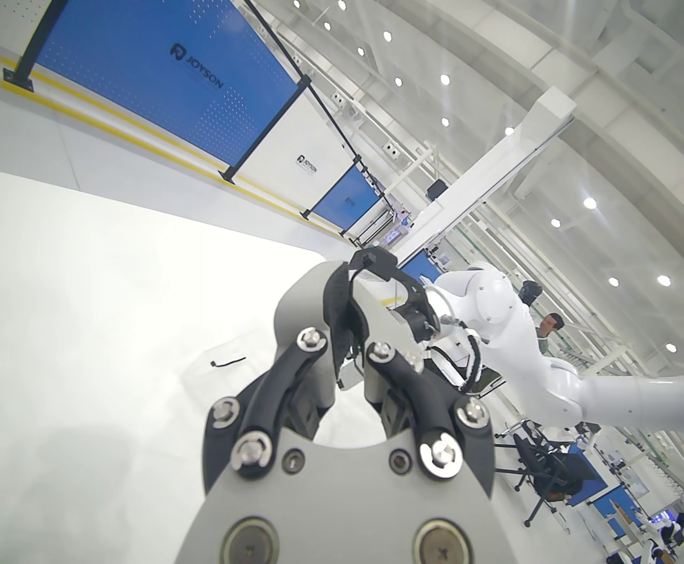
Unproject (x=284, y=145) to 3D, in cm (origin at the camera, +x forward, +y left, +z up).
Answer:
(243.8, 61.9, 132.8)

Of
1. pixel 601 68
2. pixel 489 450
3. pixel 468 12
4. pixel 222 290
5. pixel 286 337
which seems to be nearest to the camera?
pixel 489 450

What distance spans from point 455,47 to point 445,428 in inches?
220.94

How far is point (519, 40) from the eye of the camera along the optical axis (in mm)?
3169

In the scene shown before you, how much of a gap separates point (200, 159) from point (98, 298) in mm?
2317

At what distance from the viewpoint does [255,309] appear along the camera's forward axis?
41.0 centimetres

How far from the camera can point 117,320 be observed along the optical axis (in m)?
0.232

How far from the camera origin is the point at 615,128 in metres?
2.960

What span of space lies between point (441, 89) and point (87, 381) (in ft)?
19.210

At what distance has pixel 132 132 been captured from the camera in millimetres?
1551

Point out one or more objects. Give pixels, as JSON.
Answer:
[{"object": "black zip tie", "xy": [230, 362]}]

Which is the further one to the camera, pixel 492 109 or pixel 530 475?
pixel 492 109

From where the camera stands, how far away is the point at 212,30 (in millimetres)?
1408

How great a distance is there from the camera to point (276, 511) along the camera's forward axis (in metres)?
0.047

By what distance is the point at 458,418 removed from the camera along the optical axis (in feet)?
0.227

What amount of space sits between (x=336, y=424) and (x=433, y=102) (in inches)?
235.26

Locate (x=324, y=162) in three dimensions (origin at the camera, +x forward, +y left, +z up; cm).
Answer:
(294.5, 28.3, 138.7)

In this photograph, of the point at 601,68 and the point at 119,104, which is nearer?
the point at 119,104
